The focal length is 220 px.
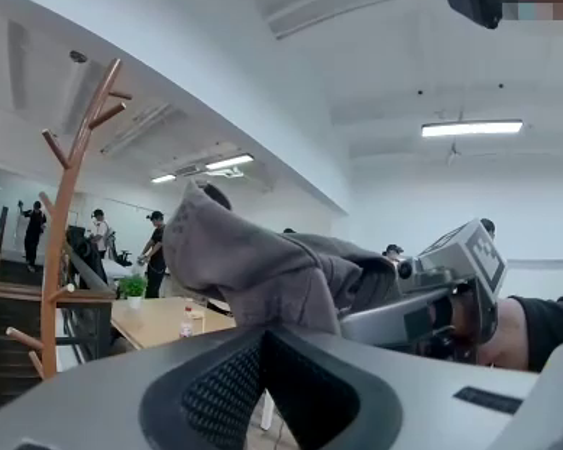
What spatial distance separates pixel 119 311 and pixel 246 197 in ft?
14.282

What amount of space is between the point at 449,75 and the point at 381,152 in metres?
1.637

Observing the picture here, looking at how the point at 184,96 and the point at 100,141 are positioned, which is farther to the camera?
the point at 100,141

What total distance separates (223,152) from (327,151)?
2.323 m

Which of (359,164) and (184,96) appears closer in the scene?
(184,96)

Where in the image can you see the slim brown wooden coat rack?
(52, 249)

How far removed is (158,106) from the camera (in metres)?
3.085

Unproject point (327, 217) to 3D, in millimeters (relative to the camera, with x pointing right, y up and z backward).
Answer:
(897, 139, -4185)

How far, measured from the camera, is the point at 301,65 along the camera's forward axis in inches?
87.76

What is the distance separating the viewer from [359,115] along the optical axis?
2848 millimetres

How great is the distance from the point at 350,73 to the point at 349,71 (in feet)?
0.093

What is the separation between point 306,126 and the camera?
2.365 m

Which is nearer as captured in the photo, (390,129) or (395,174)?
(390,129)

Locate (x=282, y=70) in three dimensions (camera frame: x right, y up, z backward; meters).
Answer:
(0.032, 1.581, -1.944)

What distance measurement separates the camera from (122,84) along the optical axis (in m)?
2.569

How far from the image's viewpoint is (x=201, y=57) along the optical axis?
116.1cm

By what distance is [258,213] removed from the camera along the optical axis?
5.112 meters

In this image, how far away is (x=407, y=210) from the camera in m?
3.413
